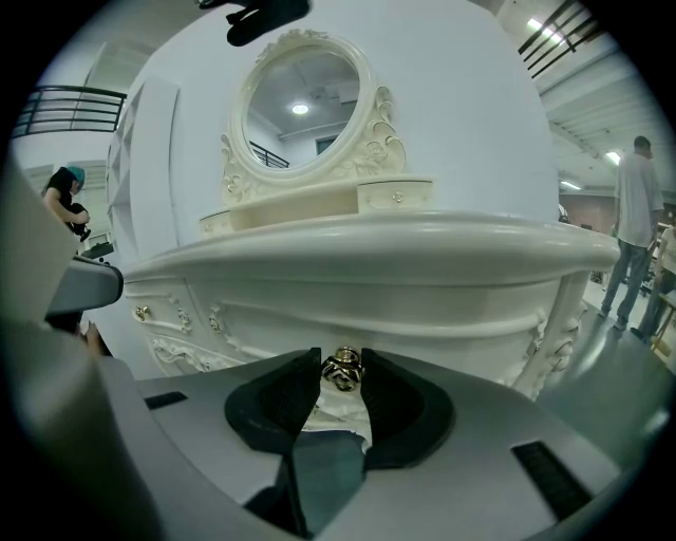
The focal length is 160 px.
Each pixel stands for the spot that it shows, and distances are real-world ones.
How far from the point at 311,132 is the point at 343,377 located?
465.4cm

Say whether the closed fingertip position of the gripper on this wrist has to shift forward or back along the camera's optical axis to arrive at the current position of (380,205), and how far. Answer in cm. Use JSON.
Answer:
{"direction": "forward", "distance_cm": 19.9}

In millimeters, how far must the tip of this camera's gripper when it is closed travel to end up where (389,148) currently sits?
468

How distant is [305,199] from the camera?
369mm

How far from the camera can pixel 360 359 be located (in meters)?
0.096

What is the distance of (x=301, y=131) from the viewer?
10.292 feet

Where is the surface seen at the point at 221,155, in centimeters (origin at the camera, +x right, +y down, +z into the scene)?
(-44.8, -44.0, 44.0)

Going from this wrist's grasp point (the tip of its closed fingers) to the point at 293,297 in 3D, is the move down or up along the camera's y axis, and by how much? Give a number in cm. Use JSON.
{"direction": "up", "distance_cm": 3.7}

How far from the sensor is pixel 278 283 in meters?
0.097

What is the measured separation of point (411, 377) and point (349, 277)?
5.7 centimetres

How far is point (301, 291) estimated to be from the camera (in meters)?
0.095

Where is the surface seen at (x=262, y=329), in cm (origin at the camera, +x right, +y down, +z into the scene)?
(-6.1, 4.5, 11.4)

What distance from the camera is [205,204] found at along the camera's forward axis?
53.2 cm

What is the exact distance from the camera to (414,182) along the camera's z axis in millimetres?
275

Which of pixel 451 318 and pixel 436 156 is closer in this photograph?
pixel 451 318

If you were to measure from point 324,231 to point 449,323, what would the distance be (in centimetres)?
8.3

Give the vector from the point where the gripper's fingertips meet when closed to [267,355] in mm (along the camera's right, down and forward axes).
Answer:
(-57, 21, 18)

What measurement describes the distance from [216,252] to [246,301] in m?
0.042

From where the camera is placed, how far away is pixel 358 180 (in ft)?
0.987

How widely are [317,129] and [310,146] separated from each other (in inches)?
18.56

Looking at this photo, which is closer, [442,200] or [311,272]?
[311,272]

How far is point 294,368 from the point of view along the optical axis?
73mm

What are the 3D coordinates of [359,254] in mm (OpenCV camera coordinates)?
(7, -6, 52)

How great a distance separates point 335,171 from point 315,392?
1.555 ft
